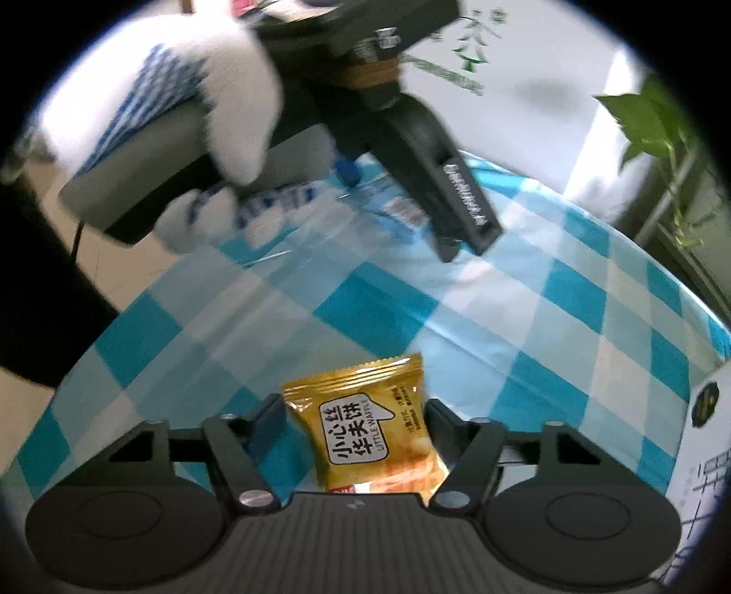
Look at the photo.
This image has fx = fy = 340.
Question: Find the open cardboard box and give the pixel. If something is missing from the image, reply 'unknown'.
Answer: unknown

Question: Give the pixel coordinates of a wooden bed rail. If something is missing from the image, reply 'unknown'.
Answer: unknown

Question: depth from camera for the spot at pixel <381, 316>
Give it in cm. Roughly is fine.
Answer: 20

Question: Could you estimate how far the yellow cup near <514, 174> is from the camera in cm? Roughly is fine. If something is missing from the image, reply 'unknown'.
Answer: unknown

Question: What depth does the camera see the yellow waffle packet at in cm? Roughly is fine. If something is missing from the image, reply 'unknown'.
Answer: 11

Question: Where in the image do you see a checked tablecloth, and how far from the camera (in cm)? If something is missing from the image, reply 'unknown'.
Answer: <457, 310>, 20 cm

